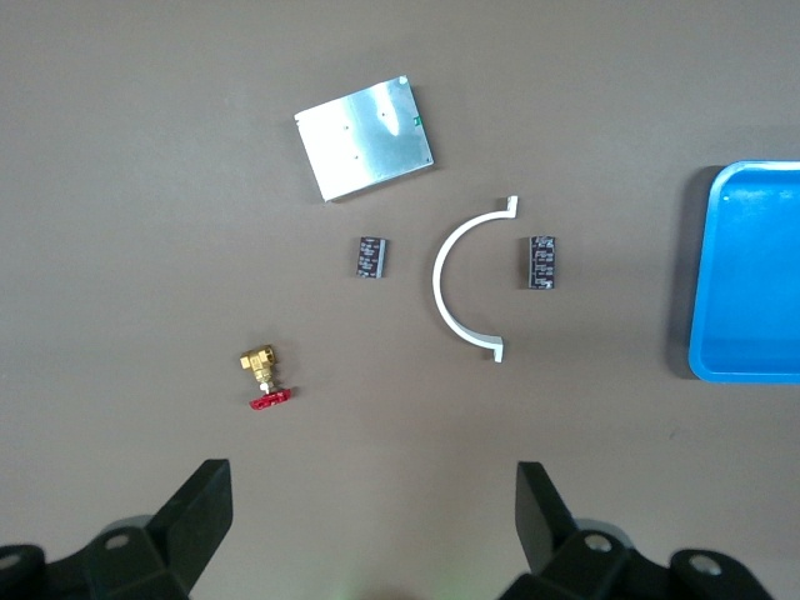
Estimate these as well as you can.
How far do the arm's fingertips sit from the silver metal plate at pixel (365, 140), in mm? 445
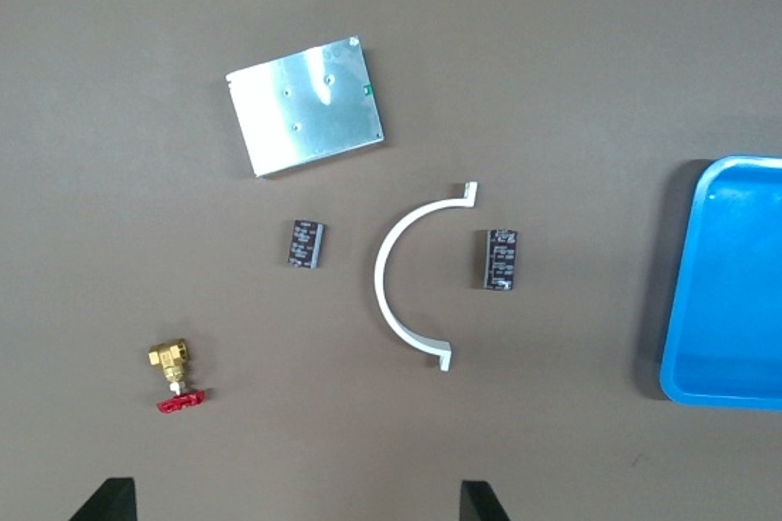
How far do the arm's fingertips sit from the silver metal plate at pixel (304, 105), in mm? 440
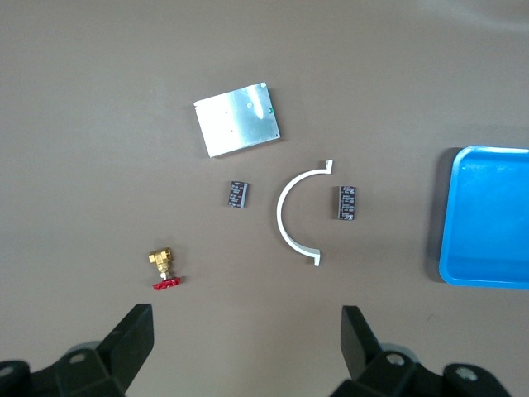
How far do the arm's fingertips sit from the silver metal plate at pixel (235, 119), in mm? 449
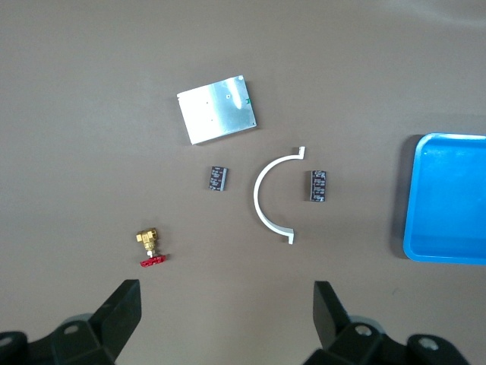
How far do the arm's fingertips sit from the silver metal plate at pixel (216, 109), in mm? 448
